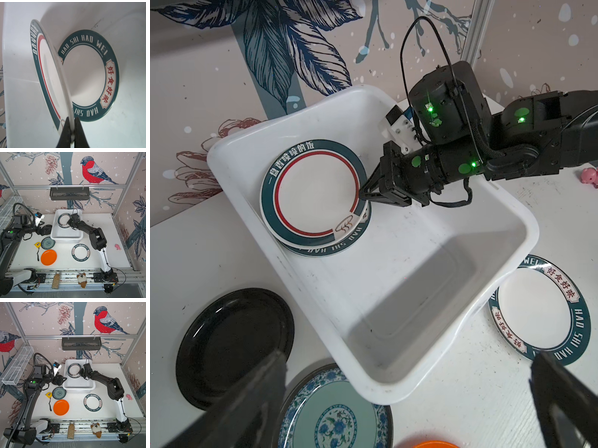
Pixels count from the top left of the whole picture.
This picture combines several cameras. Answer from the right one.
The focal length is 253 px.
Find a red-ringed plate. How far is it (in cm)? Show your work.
Location: (314, 194)
Edges: (305, 142), (323, 255)
Size in pixels = sqrt((323 - 305)^2 + (255 - 142)^2) = 114 px
Actual size ≈ 19.6 cm
Depth = focal length * actual size / size in pixels = 253 * 19.6 / 114 = 43.5 cm
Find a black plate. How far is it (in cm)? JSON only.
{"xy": [234, 347], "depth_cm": 36.7}
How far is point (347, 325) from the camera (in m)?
0.40
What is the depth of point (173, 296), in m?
0.40
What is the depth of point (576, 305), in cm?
45.3
